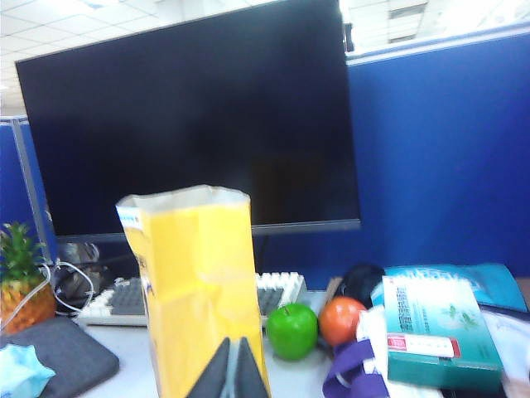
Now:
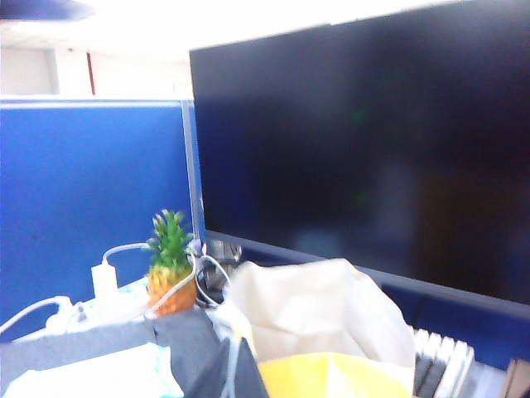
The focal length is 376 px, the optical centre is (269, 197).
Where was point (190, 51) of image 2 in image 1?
[16, 63]
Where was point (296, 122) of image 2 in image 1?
[130, 114]
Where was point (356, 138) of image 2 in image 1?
[182, 119]
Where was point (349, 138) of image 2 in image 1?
[177, 121]
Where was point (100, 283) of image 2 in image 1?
out of view
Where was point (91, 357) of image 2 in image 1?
out of view
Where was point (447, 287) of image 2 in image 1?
[270, 223]
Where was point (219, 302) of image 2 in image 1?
[81, 307]
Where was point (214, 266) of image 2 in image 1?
[72, 273]
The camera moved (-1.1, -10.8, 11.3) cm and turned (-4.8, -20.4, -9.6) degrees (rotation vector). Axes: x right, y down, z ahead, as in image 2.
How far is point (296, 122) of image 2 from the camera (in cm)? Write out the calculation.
Same point in image 1: (130, 114)
Lens distortion: small
With the camera's turn undone = (130, 114) rotated by (4.8, 20.4, 9.6) degrees = (285, 75)
Parallax in y = 75 − 122 = -47 px
Pixels from centre = 75 − 197 = -122 px
Depth = (focal length × move down − pixels from centre × move ahead) ÷ parallax = (376 × (-10.8) − (-122) × 11.3) ÷ (-47) = (-4060.8 − (-1378.6)) ÷ (-47) = -2682.2 ÷ (-47) = 57.1 cm
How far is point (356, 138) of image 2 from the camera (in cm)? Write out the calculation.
Same point in image 1: (182, 119)
Lens distortion: small
With the camera's turn undone = (182, 119) rotated by (4.8, 20.4, 9.6) degrees = (334, 84)
Parallax in y = 84 − 138 = -54 px
Pixels from centre = 84 − 197 = -113 px
Depth = (focal length × move down − pixels from centre × move ahead) ÷ parallax = (376 × (-10.8) − (-113) × 11.3) ÷ (-54) = (-4060.8 − (-1276.9)) ÷ (-54) = -2783.9 ÷ (-54) = 51.6 cm
